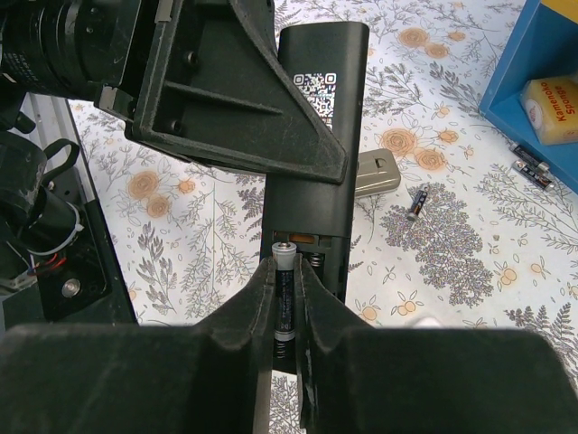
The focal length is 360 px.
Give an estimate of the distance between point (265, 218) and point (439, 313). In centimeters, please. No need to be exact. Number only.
23
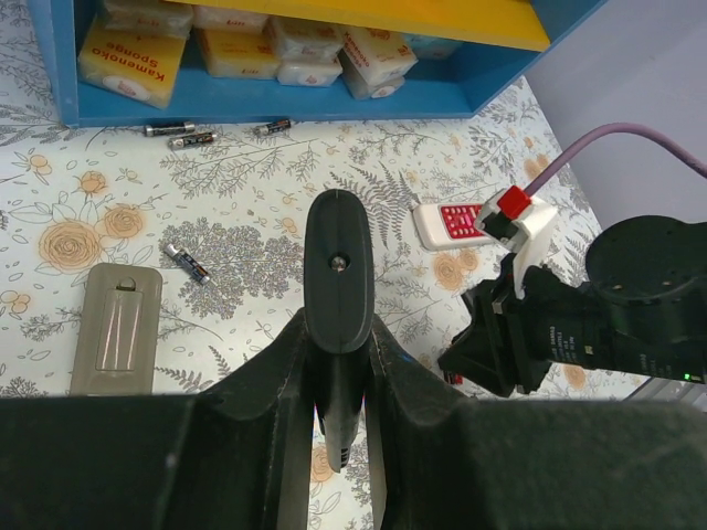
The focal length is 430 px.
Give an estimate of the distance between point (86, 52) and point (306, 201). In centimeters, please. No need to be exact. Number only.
22
